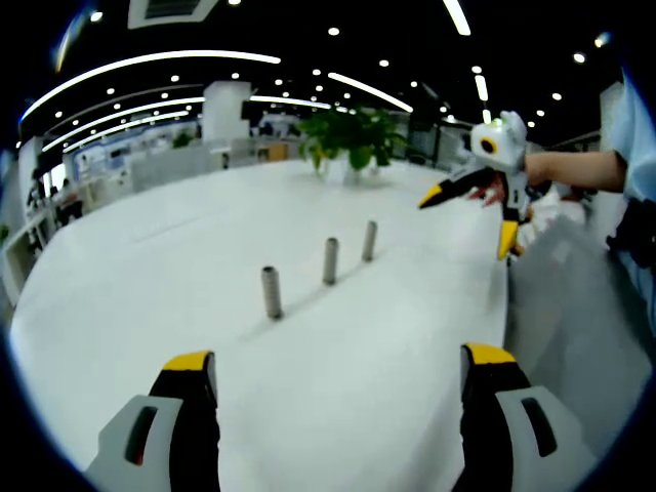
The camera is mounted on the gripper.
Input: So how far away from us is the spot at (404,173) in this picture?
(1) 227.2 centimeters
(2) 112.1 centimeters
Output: 2
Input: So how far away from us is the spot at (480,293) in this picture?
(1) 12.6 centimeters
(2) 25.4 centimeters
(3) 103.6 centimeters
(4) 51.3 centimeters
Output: 2
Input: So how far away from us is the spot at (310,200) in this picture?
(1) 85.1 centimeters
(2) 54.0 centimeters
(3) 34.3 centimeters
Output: 2
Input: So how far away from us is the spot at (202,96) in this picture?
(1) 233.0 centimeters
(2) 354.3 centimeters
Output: 2
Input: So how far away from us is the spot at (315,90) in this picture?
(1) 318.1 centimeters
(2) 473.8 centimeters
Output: 2
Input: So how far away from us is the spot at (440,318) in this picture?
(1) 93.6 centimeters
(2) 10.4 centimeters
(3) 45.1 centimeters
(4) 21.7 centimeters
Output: 4
